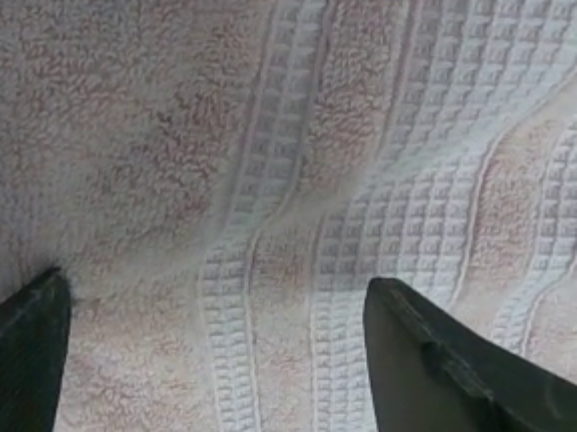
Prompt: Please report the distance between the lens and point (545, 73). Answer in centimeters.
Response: approximately 13.9 cm

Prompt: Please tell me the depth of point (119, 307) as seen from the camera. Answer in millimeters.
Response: approximately 151 mm

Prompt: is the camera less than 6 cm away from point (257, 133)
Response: no

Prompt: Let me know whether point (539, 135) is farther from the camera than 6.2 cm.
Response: yes

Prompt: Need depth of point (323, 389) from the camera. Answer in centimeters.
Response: approximately 17.8 cm

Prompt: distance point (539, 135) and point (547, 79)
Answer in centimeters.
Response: approximately 1.3 cm

